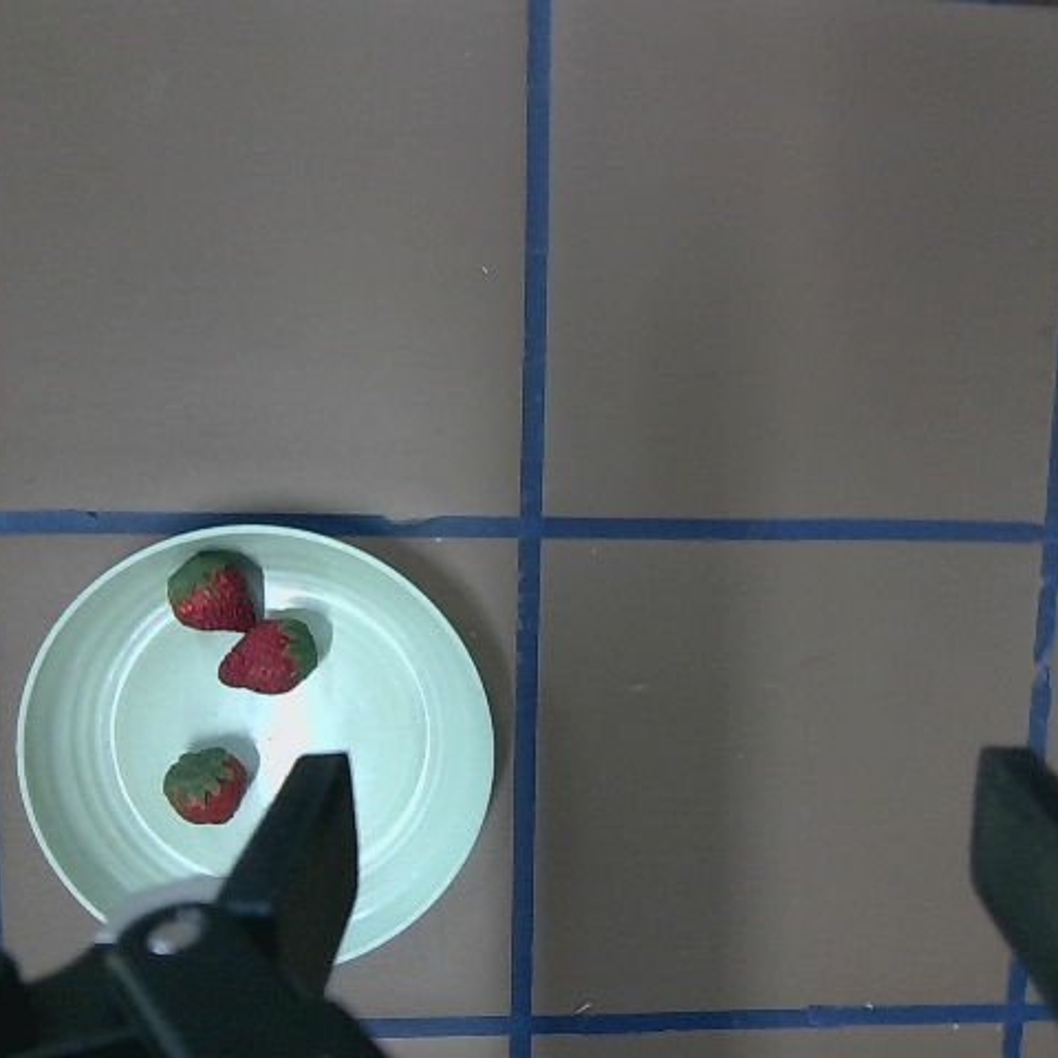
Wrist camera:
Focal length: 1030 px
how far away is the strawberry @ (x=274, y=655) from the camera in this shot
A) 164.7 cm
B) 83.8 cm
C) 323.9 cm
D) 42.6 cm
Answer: D
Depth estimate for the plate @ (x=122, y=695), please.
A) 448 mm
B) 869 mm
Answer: A
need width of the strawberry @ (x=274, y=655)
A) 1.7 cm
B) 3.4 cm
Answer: B
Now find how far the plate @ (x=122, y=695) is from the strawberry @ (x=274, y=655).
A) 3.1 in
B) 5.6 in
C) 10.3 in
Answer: A
